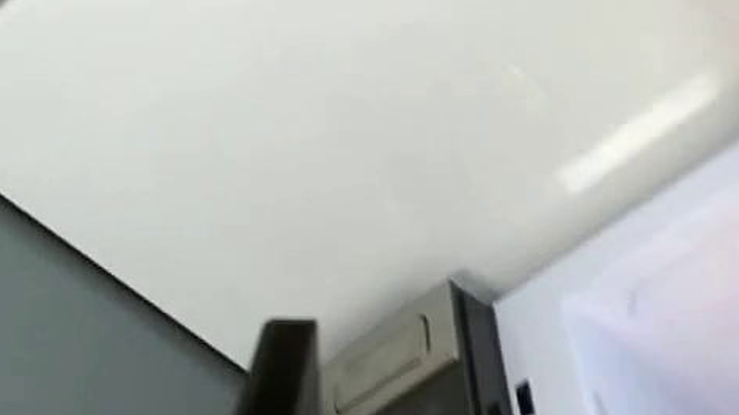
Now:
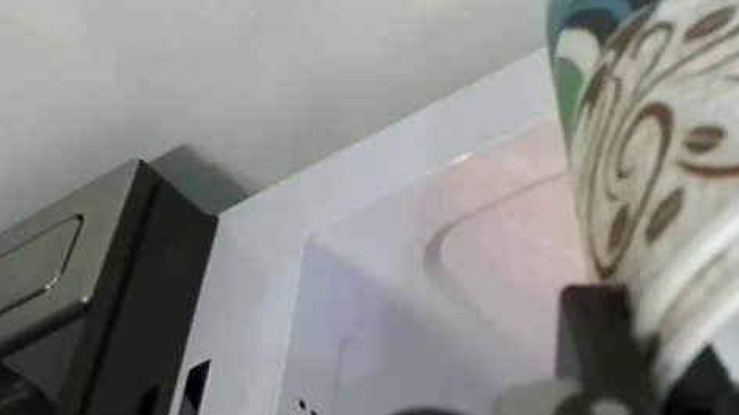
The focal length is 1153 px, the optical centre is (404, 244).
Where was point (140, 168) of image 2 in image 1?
[450, 284]
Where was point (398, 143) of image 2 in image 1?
[603, 247]
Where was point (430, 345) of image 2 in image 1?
[633, 362]
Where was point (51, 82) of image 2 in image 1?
[385, 243]
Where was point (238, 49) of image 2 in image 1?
[496, 207]
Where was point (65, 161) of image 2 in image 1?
[389, 289]
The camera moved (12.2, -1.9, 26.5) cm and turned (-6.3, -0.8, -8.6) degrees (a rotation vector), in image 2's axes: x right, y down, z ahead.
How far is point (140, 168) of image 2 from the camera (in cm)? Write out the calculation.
Match in image 1: (450, 284)
Lens distortion: small
With the camera's turn undone = (450, 284) rotated by (6.3, 0.8, 8.6) degrees = (469, 165)
Parallax in x = 469 − 140 = 329 px
Pixels from centre = 469 − 404 = 65 px
Depth = (focal length × move right − pixels from centre × move ahead) ÷ parallax = (1153 × 12.2 − 65 × 26.5) ÷ 329 = (14066.6 − 1722.5) ÷ 329 = 12344.1 ÷ 329 = 37.5 cm
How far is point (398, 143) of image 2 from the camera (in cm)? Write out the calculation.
Match in image 1: (603, 247)
Lens distortion: small
With the camera's turn undone = (603, 247) rotated by (6.3, 0.8, 8.6) degrees = (627, 151)
Parallax in x = 627 − 398 = 229 px
Pixels from centre = 627 − 404 = 223 px
Depth = (focal length × move right − pixels from centre × move ahead) ÷ parallax = (1153 × 12.2 − 223 × 26.5) ÷ 229 = (14066.6 − 5909.5) ÷ 229 = 8157.1 ÷ 229 = 35.6 cm
